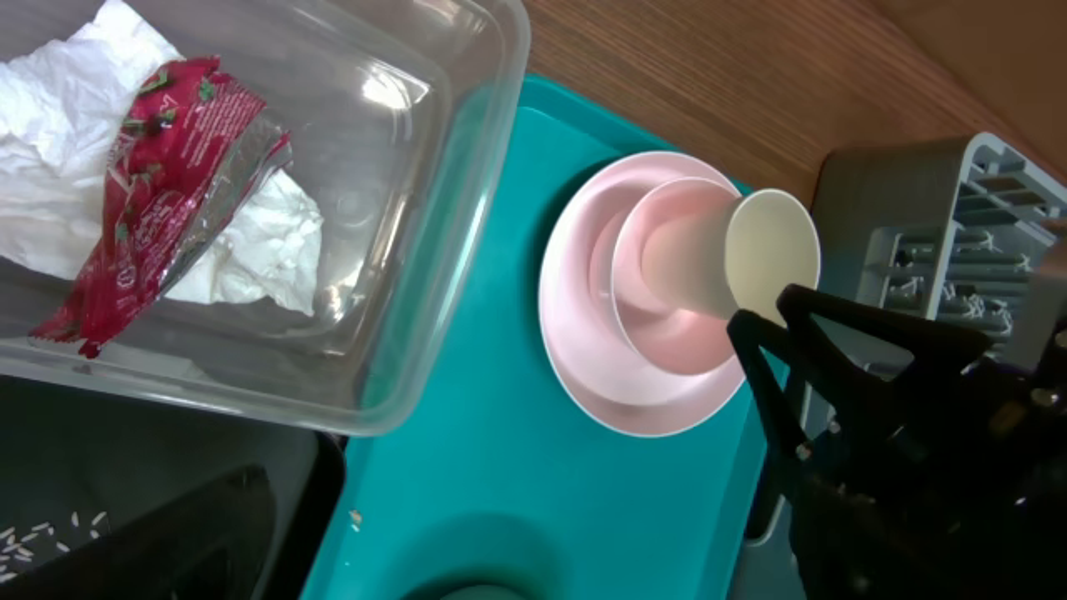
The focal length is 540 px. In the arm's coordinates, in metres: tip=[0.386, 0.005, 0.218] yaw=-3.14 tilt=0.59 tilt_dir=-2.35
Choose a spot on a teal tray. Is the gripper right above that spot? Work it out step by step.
Teal tray: pixel (505, 494)
Spot straight below the gripper: (393, 371)
Gap right in the picture ≈ 0.088 m
Gap up in the picture ≈ -0.102 m
Picture right, in the arm's axes = (cos(yaw), sin(yaw)) = (cos(-3.14), sin(-3.14)) = (-1.000, -0.002)
Picture up, in the arm's axes = (-sin(yaw), cos(yaw)) = (0.002, -1.000)
Move = gap right × picture right + gap up × picture up = 0.088 × (-1.000, -0.002) + (-0.102) × (0.002, -1.000) = (-0.088, 0.102) m
New position = tip + move = (0.386, 0.005) + (-0.088, 0.102) = (0.298, 0.107) m
Distance to move = √((-0.088)² + 0.102²) = 0.135 m
Lined up (within 0.02 m)? 0.135 ≥ 0.02, so no
